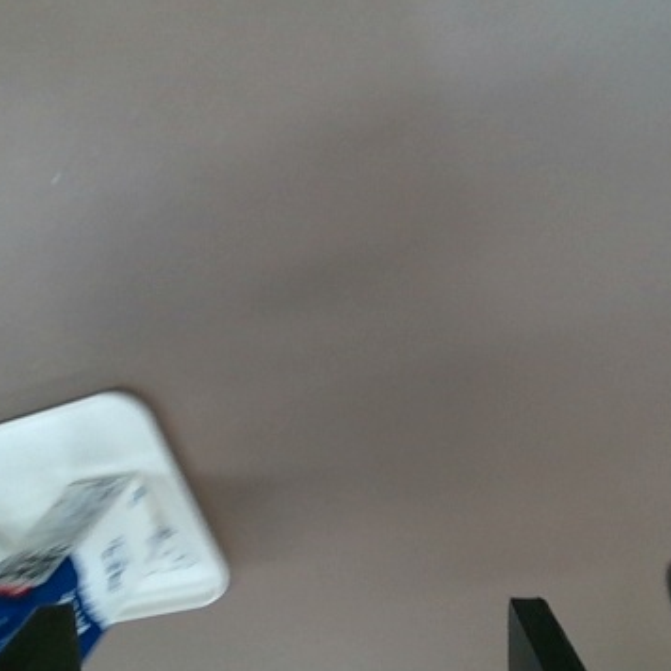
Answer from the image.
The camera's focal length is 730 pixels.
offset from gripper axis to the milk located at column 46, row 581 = Left 7.6 in, then down 5.7 in.
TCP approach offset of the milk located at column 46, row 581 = 13.1 in.
